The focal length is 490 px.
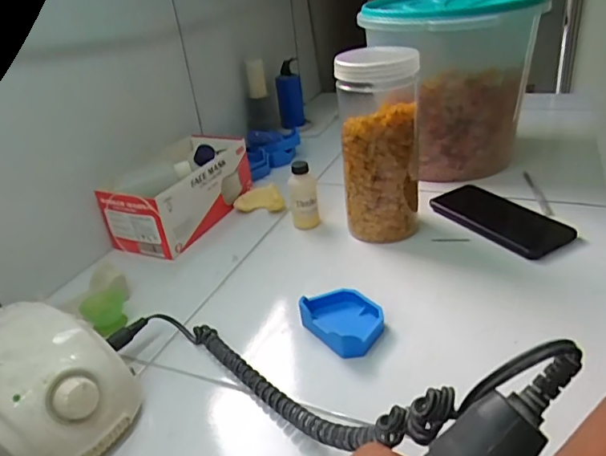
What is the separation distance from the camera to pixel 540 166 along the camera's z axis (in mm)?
942

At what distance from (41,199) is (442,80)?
0.89m

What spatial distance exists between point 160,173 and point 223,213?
102 millimetres

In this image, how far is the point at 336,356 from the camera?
43.7 cm

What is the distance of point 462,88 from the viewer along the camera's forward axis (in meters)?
0.64

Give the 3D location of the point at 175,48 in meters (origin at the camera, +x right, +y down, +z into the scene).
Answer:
(-0.217, -0.304, 0.825)

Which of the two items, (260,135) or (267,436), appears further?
(260,135)

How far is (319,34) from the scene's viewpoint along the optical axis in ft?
3.73

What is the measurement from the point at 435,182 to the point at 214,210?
321 mm

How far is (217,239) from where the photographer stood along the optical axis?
674 mm

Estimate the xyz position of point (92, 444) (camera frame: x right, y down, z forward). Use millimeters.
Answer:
(-155, 160, 359)

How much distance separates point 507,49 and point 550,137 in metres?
0.22

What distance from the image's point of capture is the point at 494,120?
70.0 cm

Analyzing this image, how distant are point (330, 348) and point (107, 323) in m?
0.23

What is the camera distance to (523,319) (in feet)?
1.60

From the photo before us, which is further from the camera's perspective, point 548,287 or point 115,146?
point 115,146

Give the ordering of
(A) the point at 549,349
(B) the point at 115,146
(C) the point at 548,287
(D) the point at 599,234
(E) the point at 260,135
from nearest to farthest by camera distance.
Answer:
1. (A) the point at 549,349
2. (C) the point at 548,287
3. (D) the point at 599,234
4. (E) the point at 260,135
5. (B) the point at 115,146

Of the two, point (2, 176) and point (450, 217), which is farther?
point (2, 176)

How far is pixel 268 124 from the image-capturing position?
2.964ft

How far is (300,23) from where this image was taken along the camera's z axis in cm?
109.8

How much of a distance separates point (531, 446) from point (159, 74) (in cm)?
85.7

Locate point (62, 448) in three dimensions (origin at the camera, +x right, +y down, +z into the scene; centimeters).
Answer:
(-17.1, 15.6, 34.6)

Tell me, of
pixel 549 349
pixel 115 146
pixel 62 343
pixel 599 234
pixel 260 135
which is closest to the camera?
pixel 549 349
